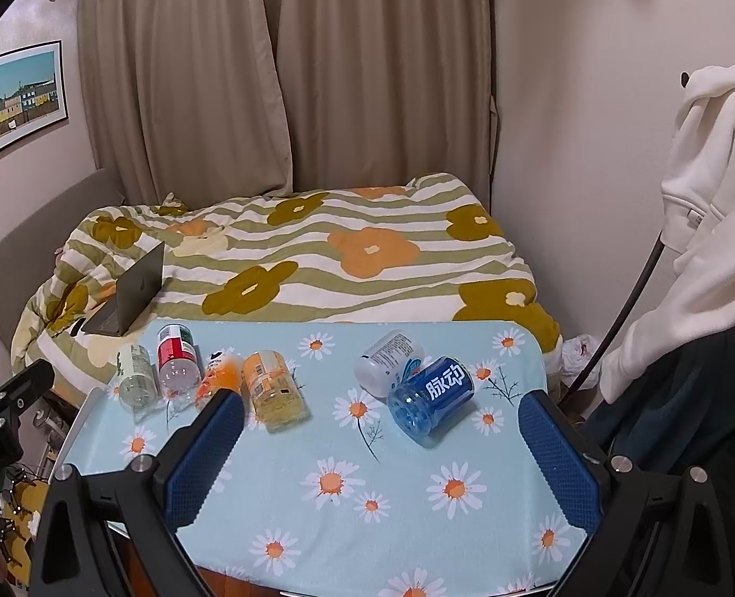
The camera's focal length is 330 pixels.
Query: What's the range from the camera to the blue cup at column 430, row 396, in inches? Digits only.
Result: 13.1
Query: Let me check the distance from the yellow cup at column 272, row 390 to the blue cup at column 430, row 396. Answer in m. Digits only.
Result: 0.177
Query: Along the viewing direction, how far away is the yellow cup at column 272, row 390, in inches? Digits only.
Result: 13.9
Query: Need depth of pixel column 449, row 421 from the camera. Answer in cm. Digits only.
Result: 36.8
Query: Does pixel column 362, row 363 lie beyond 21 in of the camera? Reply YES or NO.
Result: NO.
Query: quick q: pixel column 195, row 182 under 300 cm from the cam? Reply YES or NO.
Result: YES.
